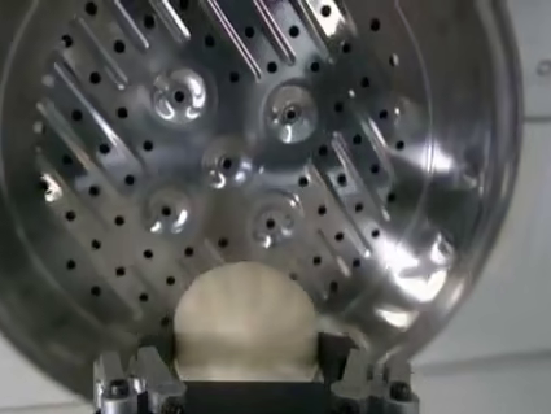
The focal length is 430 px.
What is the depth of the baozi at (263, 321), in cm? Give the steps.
Actual span ≈ 7.6 cm
Opposite edges: (174, 321), (318, 321)
Span in pixels = 318 − 174 = 144 px
Distance = focal length × actual span ÷ span in pixels = 430 × 7.6 ÷ 144 = 22.7 cm
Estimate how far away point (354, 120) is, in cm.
26.6
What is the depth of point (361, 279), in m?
0.286
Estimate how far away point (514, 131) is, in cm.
22.0
